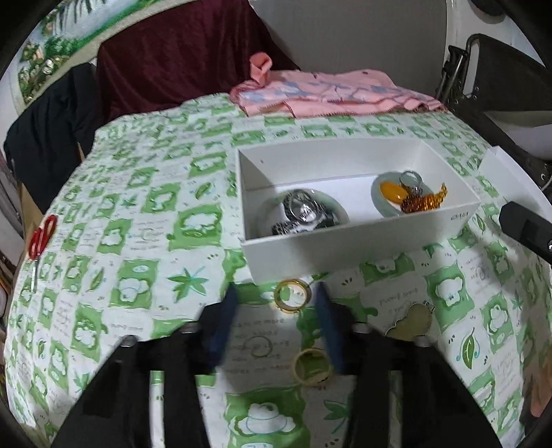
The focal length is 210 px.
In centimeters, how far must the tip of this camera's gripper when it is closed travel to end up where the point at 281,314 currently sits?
1.7

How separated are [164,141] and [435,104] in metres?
0.612

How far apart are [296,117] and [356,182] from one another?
165mm

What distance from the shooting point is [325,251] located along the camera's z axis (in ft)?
0.372

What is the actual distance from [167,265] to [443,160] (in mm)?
251

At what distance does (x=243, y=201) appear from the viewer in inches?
4.98

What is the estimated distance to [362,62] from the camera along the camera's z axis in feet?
1.665

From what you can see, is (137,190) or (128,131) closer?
(137,190)

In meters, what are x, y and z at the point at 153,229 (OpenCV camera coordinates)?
(-0.109, -0.004, 0.165)

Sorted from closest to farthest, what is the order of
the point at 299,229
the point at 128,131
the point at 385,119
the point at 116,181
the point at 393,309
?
1. the point at 393,309
2. the point at 299,229
3. the point at 116,181
4. the point at 385,119
5. the point at 128,131

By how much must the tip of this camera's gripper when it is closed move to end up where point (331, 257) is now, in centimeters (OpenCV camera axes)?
(3.2, -2.1, -1.0)

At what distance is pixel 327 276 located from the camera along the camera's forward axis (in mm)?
133

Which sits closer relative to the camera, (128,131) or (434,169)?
(434,169)

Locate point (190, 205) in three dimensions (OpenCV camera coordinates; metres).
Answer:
(-0.078, -0.026, 0.180)

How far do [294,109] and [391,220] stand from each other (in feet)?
0.826

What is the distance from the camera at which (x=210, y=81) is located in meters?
0.380

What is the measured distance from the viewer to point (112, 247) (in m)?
0.155

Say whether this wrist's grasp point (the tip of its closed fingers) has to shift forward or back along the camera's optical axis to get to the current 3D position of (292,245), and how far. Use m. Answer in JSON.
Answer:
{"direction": "back", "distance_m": 0.027}

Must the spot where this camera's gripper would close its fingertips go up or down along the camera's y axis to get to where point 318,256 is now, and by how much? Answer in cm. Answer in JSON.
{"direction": "up", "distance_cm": 2.3}

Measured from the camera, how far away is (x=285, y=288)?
5.09 inches

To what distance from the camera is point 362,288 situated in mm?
125

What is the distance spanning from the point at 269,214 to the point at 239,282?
0.061 metres

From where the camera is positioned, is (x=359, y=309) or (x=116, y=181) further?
(x=116, y=181)

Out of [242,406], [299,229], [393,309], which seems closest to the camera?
[242,406]

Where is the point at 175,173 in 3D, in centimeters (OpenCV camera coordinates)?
(-11.6, -6.9, 21.6)

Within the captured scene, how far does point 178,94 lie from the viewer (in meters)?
0.390

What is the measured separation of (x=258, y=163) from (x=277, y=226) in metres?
0.057
